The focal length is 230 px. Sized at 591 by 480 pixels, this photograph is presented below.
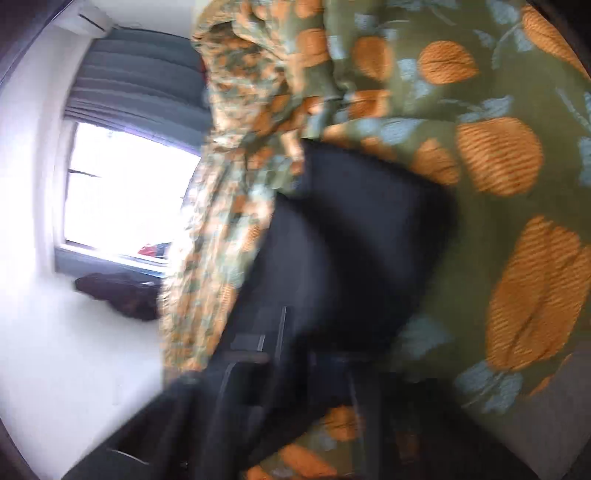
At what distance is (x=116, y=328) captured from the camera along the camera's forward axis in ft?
6.667

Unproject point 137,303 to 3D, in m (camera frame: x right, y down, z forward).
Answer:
(-1.995, 0.626, 2.273)

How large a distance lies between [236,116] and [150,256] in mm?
3159

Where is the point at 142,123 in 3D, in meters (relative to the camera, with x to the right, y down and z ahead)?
(-1.532, -1.275, 1.574)

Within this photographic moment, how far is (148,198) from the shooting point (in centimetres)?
244.3

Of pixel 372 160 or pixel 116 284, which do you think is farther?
pixel 116 284

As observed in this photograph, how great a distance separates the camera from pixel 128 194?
89.39 inches

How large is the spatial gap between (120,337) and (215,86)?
9.225 feet

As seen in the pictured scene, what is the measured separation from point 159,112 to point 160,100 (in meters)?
0.134

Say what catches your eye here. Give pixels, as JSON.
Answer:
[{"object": "window", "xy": [125, 192]}, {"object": "bedspread", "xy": [517, 166]}]

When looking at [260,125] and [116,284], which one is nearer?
[260,125]

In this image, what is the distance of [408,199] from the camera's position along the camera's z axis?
8.3 centimetres

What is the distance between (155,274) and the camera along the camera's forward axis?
2730mm

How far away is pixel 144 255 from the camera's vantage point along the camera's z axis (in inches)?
113.76

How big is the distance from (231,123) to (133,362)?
2.671 meters

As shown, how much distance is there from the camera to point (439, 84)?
2.69 inches

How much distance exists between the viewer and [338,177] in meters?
0.114

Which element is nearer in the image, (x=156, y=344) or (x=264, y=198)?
(x=264, y=198)
